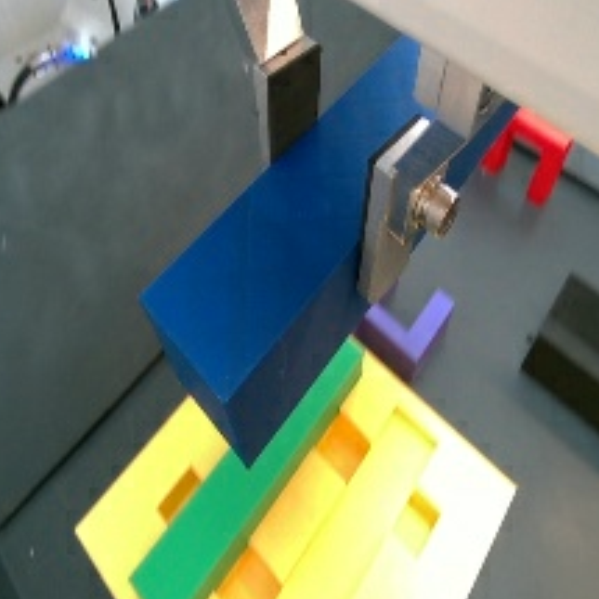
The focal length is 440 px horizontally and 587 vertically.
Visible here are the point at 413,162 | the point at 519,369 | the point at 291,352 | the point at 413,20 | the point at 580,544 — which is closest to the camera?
the point at 413,20

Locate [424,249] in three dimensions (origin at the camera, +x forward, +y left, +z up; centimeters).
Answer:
(49.6, -14.3, 4.3)

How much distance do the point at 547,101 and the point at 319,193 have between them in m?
0.095

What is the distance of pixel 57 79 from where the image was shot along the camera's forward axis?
0.382 m

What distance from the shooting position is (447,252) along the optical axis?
49.3 centimetres

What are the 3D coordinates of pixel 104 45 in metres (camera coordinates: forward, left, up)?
(0.402, 0.179, 0.174)

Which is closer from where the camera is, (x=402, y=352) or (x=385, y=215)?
(x=385, y=215)

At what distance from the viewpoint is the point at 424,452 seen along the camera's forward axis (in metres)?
0.341

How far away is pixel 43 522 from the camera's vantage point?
0.368 metres

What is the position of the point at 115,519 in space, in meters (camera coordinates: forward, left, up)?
(0.315, 0.134, -0.121)

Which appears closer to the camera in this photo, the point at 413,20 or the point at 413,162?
the point at 413,20

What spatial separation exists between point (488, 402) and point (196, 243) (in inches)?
13.85

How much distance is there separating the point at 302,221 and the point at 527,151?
1.744ft

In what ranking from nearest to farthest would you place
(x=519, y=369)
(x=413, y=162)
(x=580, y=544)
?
(x=413, y=162), (x=580, y=544), (x=519, y=369)

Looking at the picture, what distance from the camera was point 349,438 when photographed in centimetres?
35.7

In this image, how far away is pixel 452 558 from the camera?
29.6cm

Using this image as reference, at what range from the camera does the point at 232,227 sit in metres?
0.143

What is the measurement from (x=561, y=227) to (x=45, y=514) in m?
0.578

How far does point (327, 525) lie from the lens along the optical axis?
315 mm

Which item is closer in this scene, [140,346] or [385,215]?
[385,215]

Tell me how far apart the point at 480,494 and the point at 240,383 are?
0.261 metres

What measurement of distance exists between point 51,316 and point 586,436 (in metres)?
0.485

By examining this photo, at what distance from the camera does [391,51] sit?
0.185 metres
